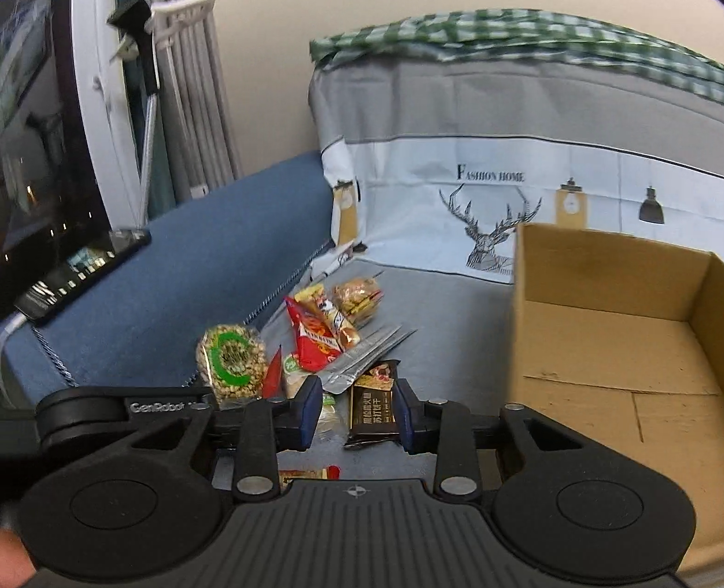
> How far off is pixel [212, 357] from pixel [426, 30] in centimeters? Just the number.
65.7
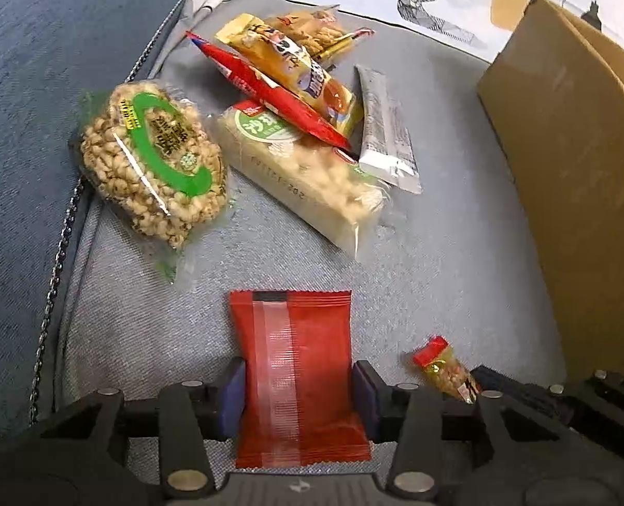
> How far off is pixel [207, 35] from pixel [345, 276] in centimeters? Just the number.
25.5
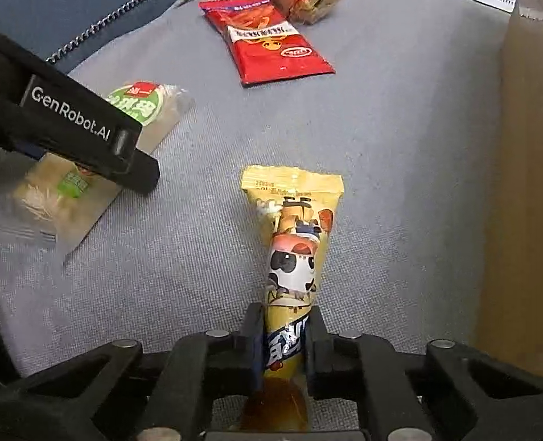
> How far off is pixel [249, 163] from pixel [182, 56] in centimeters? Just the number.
13.2
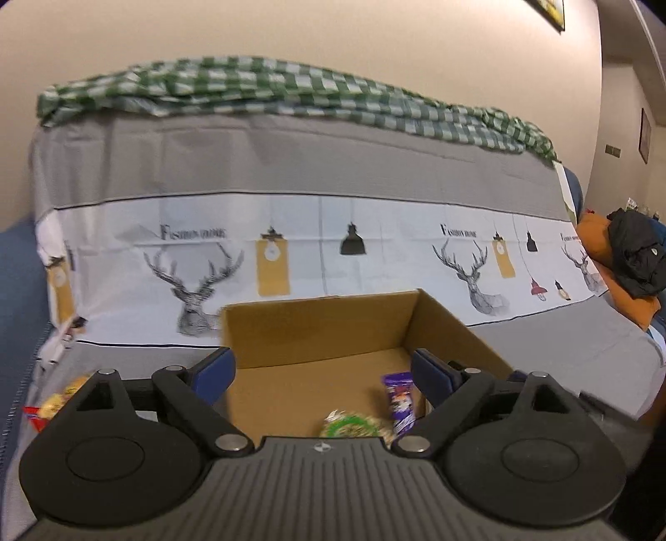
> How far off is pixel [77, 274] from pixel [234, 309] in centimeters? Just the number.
38.5
